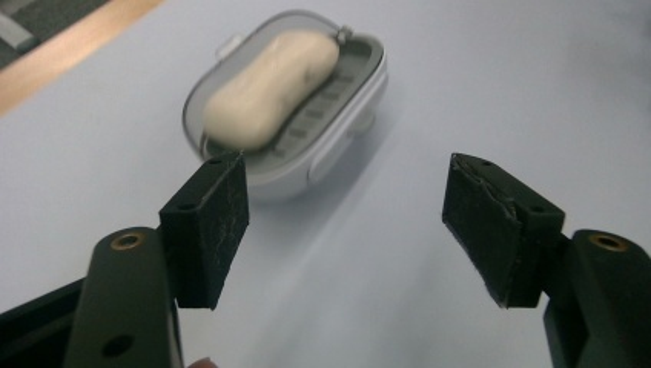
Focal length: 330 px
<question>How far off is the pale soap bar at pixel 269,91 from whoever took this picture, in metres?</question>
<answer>It's roughly 0.174 metres from the lens.</answer>
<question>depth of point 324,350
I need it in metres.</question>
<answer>About 0.185 metres from the camera.</answer>
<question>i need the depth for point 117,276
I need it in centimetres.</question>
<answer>Somewhere near 6.3 centimetres.</answer>
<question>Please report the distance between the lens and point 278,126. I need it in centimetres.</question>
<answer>About 17.7 centimetres.</answer>
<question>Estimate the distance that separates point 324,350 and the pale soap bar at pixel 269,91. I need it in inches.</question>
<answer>About 5.7 inches, straight-line.</answer>
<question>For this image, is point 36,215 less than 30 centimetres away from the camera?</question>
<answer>yes</answer>
